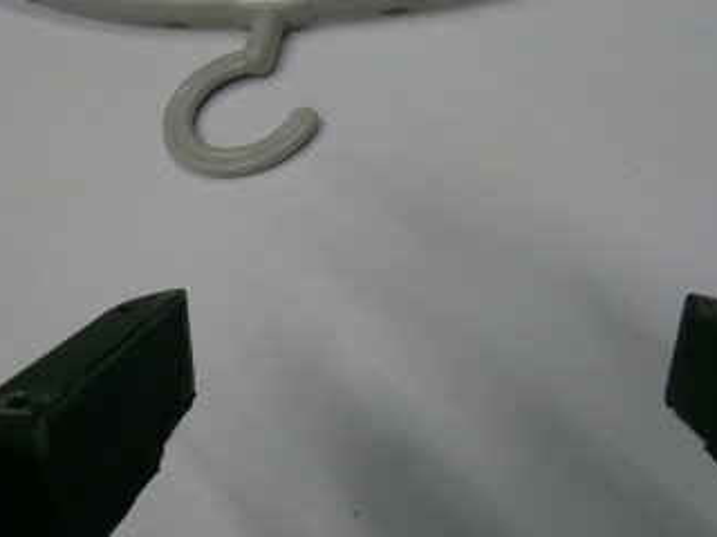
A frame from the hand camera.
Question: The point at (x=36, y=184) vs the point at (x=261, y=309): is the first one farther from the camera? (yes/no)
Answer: Yes

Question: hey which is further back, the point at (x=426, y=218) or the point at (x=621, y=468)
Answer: point at (x=426, y=218)

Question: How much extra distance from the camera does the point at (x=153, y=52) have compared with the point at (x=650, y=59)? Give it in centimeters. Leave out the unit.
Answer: 5.0

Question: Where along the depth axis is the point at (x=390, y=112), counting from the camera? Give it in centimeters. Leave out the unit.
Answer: 18.7

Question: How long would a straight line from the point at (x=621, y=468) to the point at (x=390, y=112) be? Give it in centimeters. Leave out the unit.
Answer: 14.0

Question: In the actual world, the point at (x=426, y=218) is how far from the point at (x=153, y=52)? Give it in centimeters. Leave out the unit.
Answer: 16.2

